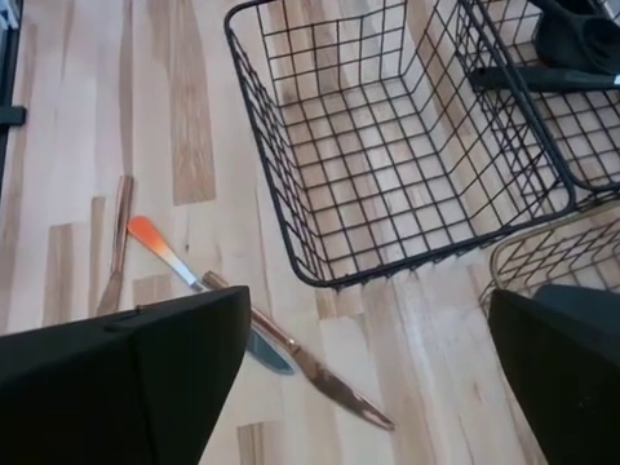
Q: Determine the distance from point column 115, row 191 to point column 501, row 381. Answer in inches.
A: 17.2 inches
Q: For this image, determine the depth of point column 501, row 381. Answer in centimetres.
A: Estimated at 37.5 centimetres.
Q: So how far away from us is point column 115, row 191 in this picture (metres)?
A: The depth is 0.467 metres.
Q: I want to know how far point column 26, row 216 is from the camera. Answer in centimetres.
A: That's 46.0 centimetres.
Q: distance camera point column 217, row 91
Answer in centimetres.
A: The depth is 51.3 centimetres.
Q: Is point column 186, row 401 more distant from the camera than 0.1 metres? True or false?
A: false
